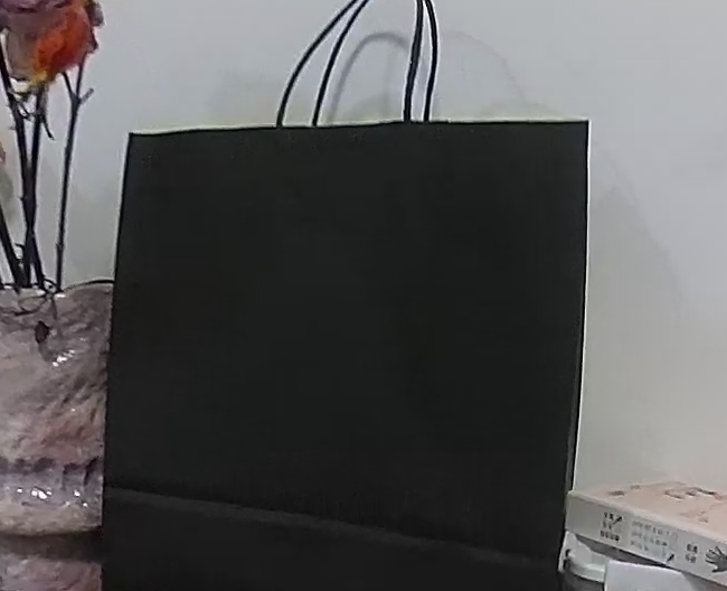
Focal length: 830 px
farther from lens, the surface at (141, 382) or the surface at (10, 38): The surface at (141, 382).
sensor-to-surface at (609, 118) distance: 18.6 in.
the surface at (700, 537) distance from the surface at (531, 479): 3.2 in.
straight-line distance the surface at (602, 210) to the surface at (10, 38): 13.1 in.
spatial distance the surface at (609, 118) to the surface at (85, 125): 14.0 in.
